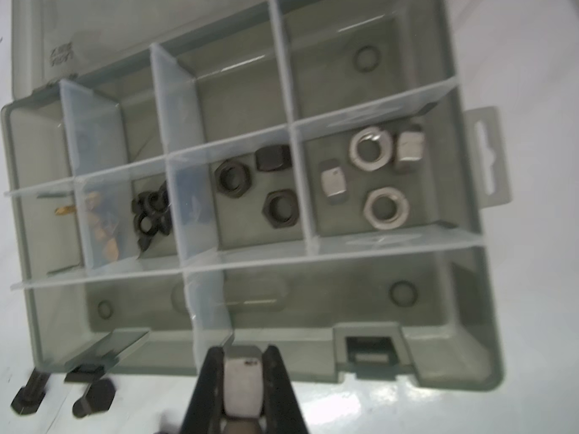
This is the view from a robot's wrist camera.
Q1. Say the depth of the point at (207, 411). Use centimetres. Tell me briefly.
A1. Around 6.6cm.

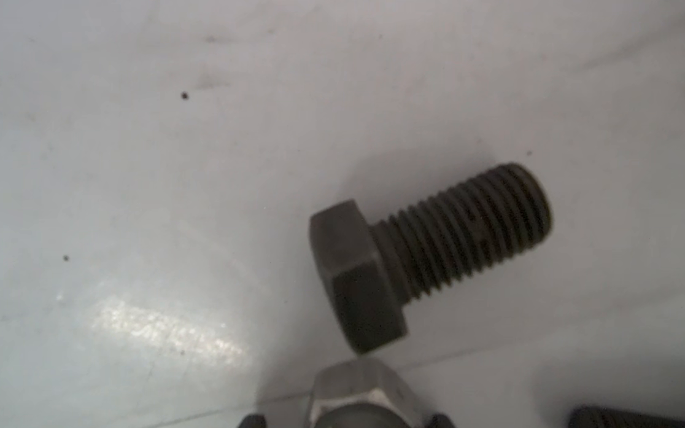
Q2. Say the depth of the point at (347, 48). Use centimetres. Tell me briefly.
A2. Around 7.9cm.

